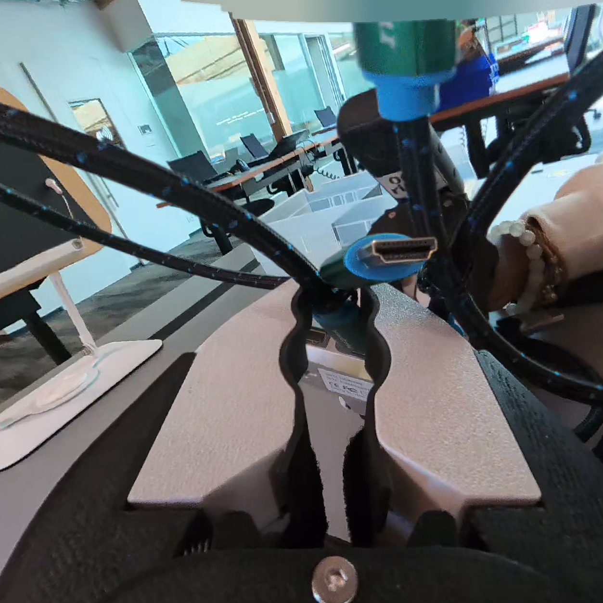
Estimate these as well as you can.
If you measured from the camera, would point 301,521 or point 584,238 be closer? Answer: Point 301,521.
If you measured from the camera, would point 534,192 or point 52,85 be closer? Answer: Point 534,192.
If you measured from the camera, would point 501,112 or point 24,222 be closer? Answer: Point 24,222.
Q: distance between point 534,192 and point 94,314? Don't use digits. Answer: Four hundred eighteen centimetres.
